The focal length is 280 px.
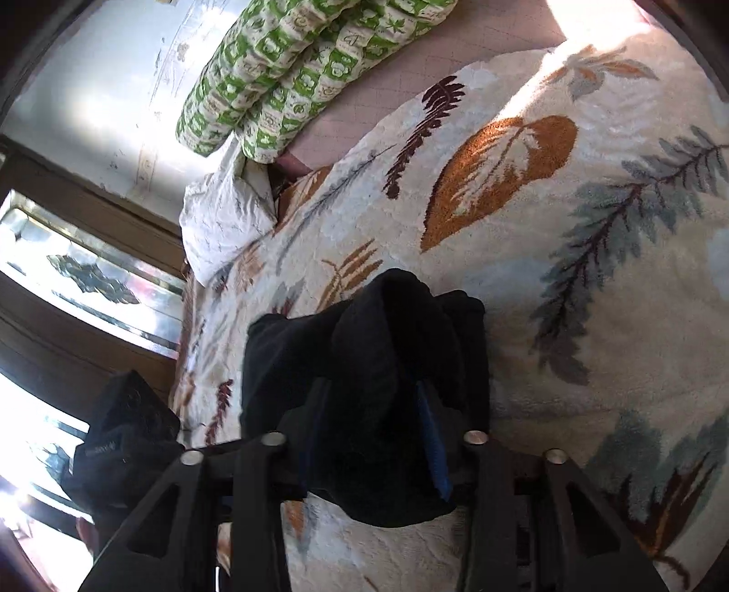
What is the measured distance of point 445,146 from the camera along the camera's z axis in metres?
0.23

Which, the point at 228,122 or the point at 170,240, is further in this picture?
the point at 170,240

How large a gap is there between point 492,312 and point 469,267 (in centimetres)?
3.6

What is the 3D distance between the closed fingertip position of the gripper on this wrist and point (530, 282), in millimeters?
102

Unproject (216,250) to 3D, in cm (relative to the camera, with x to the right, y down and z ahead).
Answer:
(-34.8, -13.9, 54.7)

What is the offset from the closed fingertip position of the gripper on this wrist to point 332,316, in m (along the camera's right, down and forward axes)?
(-0.022, -0.035, 0.023)

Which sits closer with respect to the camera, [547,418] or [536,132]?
[547,418]

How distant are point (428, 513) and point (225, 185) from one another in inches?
23.52

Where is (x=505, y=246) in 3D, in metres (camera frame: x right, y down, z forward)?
(0.083, -0.041, 0.156)

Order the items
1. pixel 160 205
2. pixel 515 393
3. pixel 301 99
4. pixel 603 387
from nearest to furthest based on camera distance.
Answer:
pixel 603 387 → pixel 515 393 → pixel 301 99 → pixel 160 205

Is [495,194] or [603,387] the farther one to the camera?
[495,194]

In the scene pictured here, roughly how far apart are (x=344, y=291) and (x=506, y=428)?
18.5cm

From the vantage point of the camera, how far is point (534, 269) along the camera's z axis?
138 mm

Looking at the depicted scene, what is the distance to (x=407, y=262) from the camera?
0.696ft

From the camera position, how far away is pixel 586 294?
0.11m

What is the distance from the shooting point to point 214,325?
1.831 feet

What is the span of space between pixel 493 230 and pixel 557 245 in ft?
0.15

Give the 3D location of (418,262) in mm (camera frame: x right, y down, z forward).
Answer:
(35, -38, 205)

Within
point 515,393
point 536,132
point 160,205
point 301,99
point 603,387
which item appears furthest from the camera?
point 160,205

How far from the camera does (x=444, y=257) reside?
0.616 feet

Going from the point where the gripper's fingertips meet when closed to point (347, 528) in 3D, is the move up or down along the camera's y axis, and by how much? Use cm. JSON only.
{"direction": "down", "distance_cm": 11.1}

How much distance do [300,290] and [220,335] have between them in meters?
0.28

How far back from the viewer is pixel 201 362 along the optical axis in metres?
0.55

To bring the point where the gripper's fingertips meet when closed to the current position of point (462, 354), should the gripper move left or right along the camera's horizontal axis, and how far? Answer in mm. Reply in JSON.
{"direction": "right", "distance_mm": 41}

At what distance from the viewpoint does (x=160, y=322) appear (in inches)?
37.86

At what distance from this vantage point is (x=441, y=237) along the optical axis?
19.7 cm

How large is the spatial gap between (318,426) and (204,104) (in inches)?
16.89
